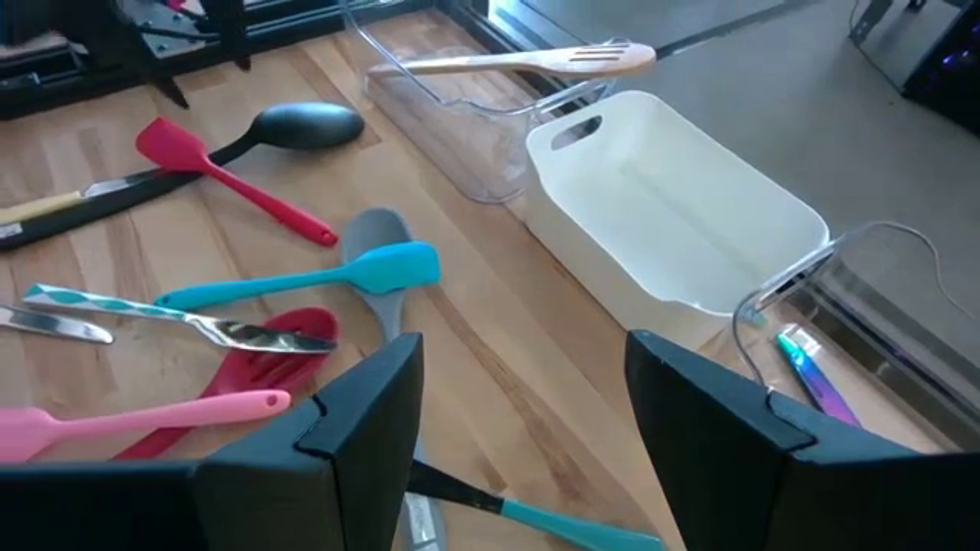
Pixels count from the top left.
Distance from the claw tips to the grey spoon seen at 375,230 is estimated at 29.8 cm.
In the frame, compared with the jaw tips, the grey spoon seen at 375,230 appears higher.
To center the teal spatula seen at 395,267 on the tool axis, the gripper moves 7.6 cm left and 6.7 cm down.
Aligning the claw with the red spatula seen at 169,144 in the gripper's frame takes 28.1 cm left and 0.9 cm up.
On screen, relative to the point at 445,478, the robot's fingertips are higher.
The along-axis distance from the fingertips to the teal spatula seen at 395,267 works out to 23.9 cm.
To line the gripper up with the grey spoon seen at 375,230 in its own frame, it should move 9.7 cm left and 5.0 cm down.
